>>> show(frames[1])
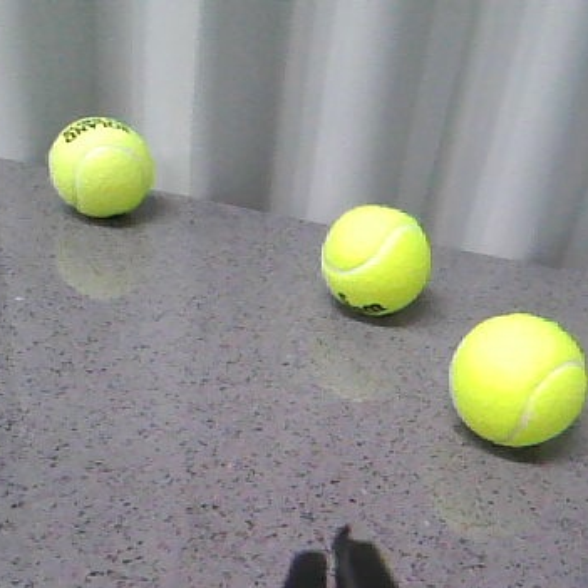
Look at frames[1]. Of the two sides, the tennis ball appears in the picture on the right.
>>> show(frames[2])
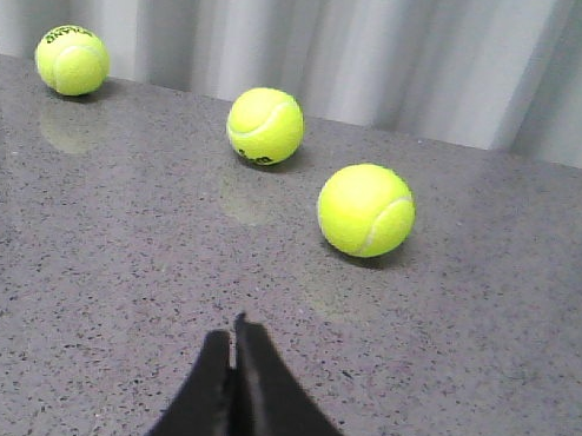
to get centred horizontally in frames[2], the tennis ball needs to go right.
